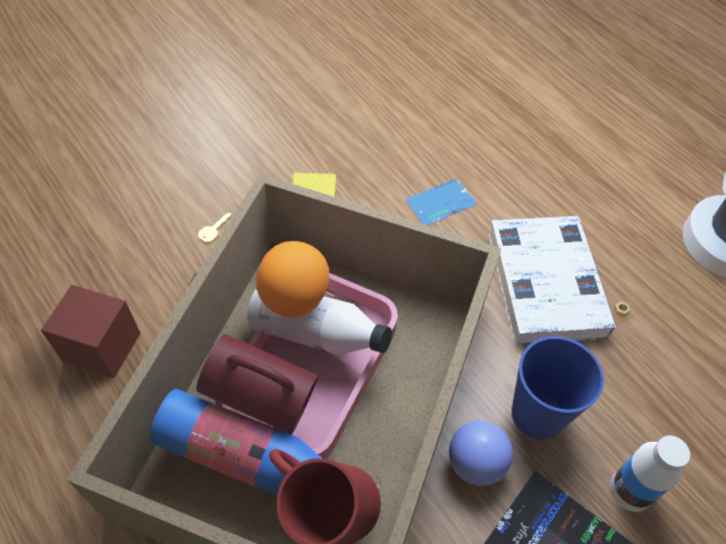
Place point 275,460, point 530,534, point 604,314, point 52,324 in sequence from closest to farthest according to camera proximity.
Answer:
point 275,460 < point 530,534 < point 52,324 < point 604,314

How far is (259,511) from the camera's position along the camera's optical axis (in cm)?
73.7

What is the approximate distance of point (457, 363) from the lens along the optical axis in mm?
711

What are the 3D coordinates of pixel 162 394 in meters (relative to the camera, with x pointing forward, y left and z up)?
(0.750, 0.213, -0.131)

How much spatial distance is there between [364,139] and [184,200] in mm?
279

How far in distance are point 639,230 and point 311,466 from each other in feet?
1.94

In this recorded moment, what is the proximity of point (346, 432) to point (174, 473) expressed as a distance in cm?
19.1

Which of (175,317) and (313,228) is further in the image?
(313,228)

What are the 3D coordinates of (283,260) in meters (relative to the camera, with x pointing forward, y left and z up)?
(0.727, 0.082, 0.012)

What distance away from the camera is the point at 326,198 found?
0.83m

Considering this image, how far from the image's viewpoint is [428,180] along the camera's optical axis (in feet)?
3.31

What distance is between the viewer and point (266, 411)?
27.35 inches

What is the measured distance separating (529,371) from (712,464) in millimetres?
228

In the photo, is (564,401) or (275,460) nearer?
(275,460)

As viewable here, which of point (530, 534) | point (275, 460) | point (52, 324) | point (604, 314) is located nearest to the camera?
point (275, 460)

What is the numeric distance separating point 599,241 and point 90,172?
2.350 feet

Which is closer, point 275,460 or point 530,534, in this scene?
point 275,460

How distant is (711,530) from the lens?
0.74 meters

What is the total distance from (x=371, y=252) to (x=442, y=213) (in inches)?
6.07

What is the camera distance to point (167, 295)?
0.89 meters

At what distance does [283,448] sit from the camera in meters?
0.69

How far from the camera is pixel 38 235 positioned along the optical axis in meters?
0.94

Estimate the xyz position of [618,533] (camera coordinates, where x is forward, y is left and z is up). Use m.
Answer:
(0.723, -0.262, -0.268)
